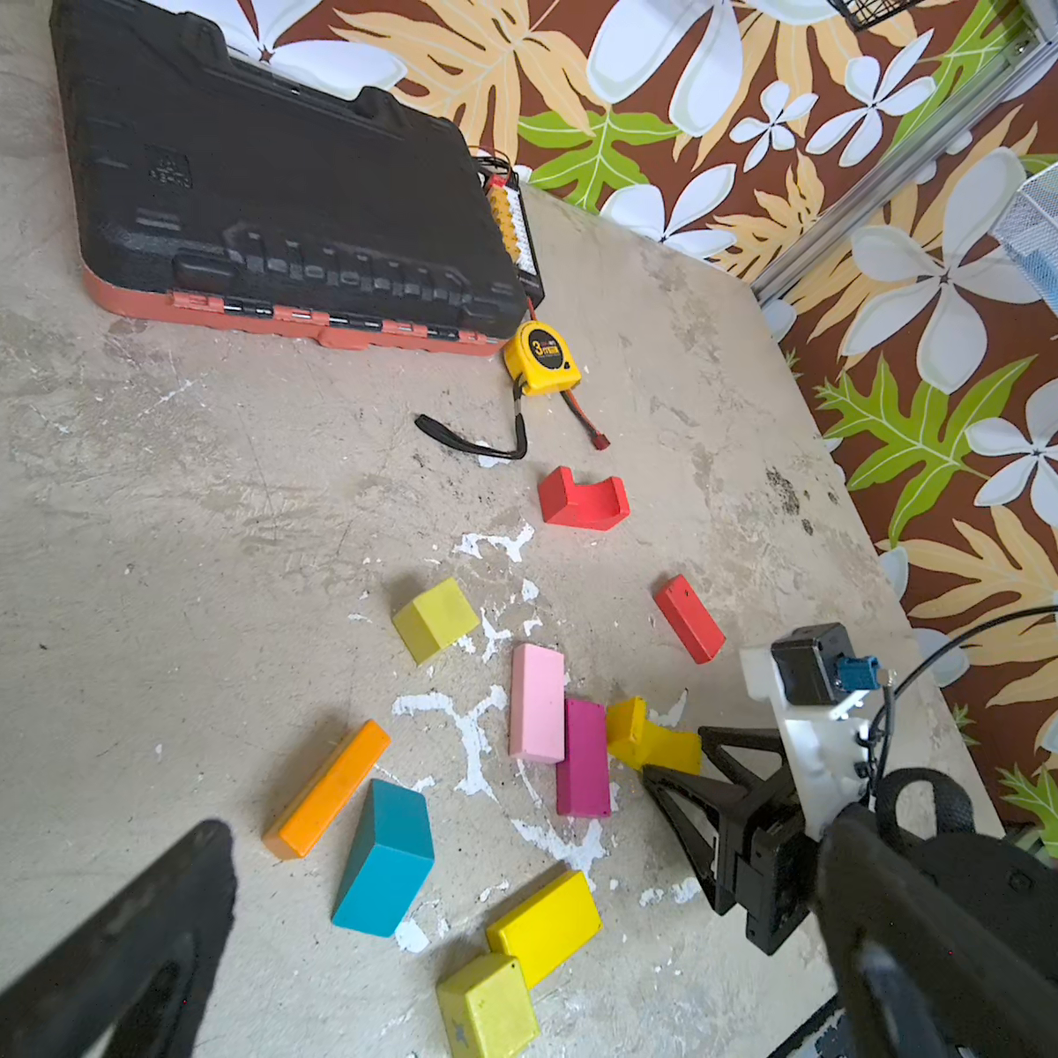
**Keeping the orange bar at (316, 809) where it is, which way must the yellow cube at (480, 997) be moved to reach it, right or left?
[A] right [B] left**
B

**To get to the orange bar at (316, 809), must the pink bar at (540, 666) move right or left in the picture?
[A] left [B] right**
A

**the spot where the pink bar at (540, 666) is: what camera-relative move (left/right, up/down, forward/back) gets the teal block at (392, 857) there?
[A] right by 0.066 metres; up by 0.055 metres; forward by 0.100 metres [B] left by 0.066 metres; down by 0.055 metres; forward by 0.100 metres [C] right by 0.066 metres; down by 0.055 metres; forward by 0.100 metres [D] left by 0.066 metres; up by 0.055 metres; forward by 0.100 metres**
A

**Measured from the camera, is the orange bar at (316, 809) closer or farther than the pink bar at (540, 666)?
[A] closer [B] farther**
A

